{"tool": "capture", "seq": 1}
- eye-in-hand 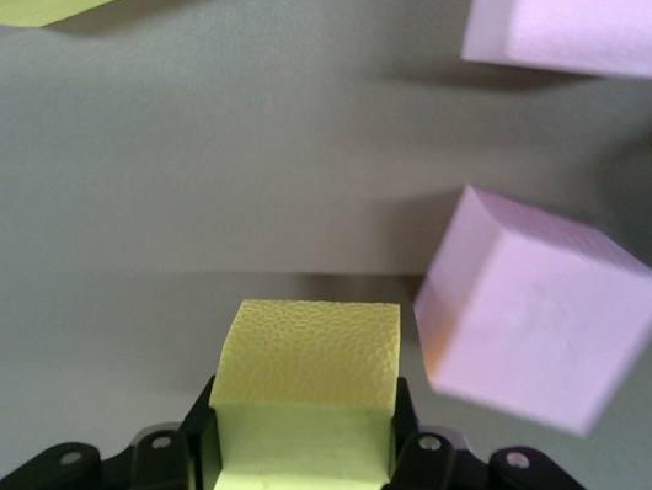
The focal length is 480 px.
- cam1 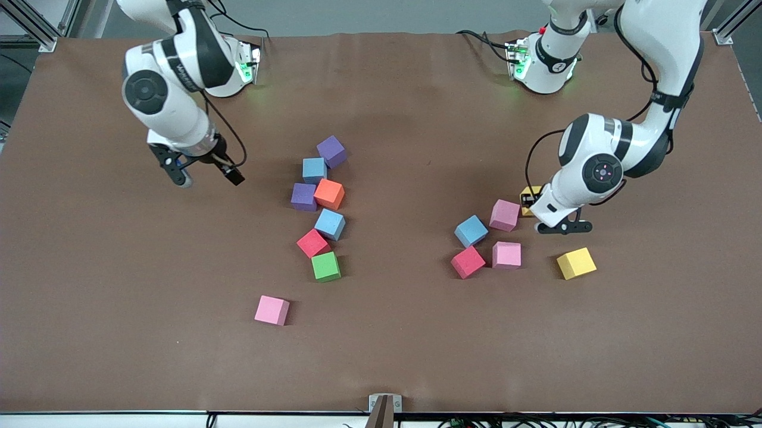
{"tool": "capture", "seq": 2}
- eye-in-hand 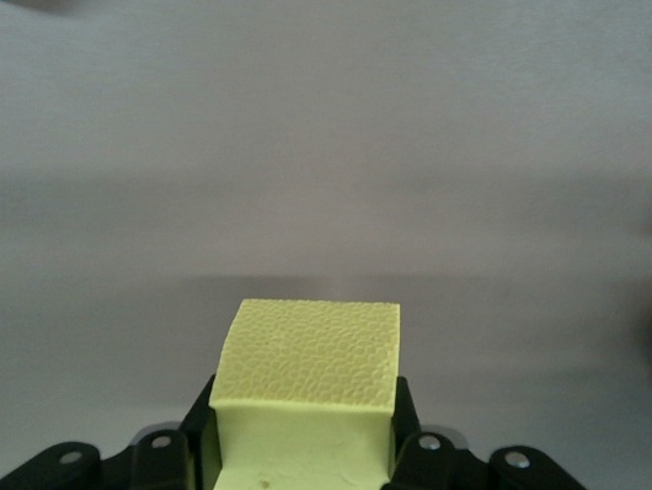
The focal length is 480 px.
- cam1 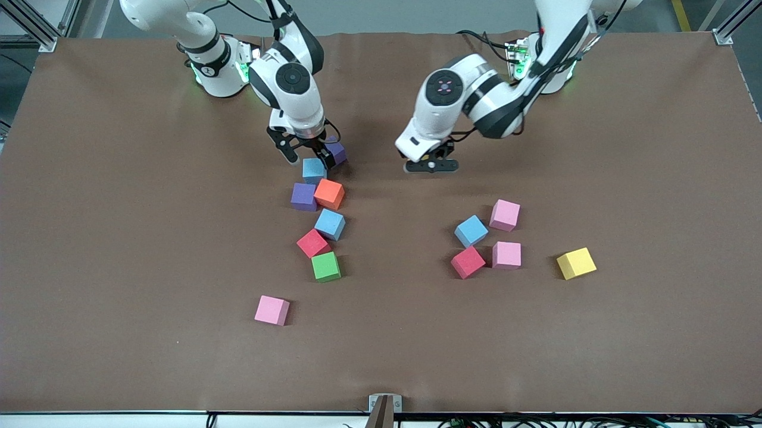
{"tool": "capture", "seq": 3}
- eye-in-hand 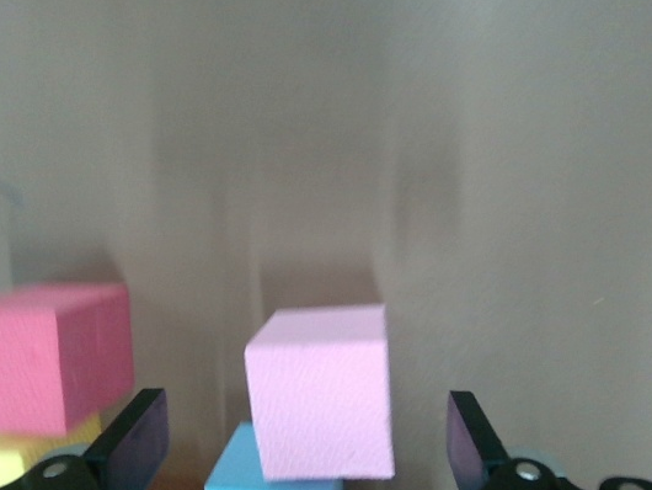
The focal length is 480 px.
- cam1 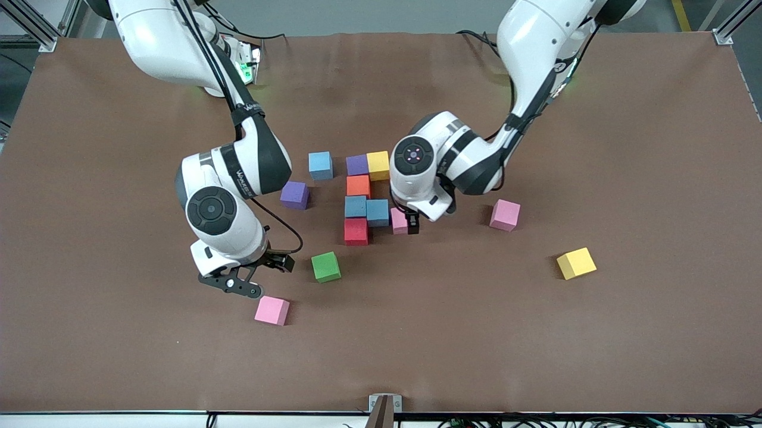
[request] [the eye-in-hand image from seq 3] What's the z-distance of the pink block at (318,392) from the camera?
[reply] 0.202 m.
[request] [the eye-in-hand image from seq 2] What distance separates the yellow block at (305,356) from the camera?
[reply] 0.149 m.
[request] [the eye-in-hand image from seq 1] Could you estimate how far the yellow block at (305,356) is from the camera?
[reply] 0.148 m.
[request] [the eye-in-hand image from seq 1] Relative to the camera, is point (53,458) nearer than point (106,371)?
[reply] Yes.
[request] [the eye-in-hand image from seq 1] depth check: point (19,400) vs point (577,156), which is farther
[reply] Point (19,400).
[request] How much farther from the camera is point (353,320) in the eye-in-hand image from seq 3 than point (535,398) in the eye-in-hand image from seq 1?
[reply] 0.063 m.
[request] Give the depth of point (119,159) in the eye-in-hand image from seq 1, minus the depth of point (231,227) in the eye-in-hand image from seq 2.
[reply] -0.040 m.
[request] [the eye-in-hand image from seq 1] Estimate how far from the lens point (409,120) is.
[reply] 0.198 m.
